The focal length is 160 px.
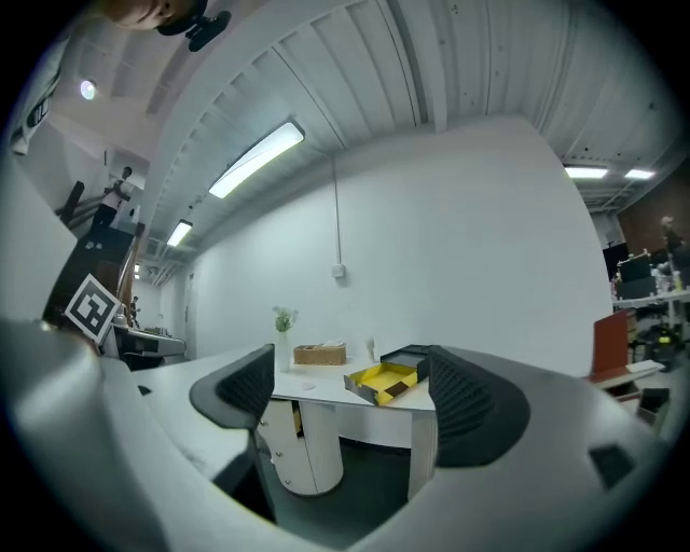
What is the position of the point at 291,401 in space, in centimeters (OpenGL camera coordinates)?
(-23.2, -52.8, -53.5)

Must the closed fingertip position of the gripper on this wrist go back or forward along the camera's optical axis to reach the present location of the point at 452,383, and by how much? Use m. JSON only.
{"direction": "back", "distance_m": 0.050}

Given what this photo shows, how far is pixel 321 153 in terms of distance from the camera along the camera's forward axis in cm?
141.5

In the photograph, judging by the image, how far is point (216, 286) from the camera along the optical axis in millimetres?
2081

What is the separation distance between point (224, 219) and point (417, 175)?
3.005 m

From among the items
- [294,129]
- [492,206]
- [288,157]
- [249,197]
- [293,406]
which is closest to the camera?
[293,406]

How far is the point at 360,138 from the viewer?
128.3cm

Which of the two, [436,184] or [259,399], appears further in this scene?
[436,184]

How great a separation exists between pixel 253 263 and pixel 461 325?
6.343 ft

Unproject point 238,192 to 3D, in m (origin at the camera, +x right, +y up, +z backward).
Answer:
(-1.497, 1.070, -1.838)

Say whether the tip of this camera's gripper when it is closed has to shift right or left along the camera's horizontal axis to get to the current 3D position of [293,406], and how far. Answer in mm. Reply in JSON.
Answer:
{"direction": "left", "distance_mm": 221}

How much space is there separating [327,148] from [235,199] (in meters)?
1.550

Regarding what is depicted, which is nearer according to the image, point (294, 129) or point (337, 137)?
point (294, 129)

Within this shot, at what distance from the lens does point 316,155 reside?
1458 mm

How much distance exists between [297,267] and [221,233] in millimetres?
2094

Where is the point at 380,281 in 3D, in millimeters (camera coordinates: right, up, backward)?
(194, -67, -1007)

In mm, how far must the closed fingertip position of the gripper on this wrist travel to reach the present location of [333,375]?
715

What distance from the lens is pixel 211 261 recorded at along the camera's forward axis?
2.338 meters

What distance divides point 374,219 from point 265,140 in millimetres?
985

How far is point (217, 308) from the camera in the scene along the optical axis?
1957mm

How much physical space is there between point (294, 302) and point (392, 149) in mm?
1512

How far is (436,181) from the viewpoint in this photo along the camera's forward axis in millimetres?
948

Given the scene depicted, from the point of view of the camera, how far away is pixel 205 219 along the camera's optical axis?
2.289m

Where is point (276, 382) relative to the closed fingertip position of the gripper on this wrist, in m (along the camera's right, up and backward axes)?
(-0.309, -0.431, -0.488)

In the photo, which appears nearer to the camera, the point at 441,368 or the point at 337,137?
the point at 441,368

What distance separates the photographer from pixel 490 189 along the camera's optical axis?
778 millimetres

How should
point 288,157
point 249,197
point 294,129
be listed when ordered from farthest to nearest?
point 249,197 > point 288,157 > point 294,129
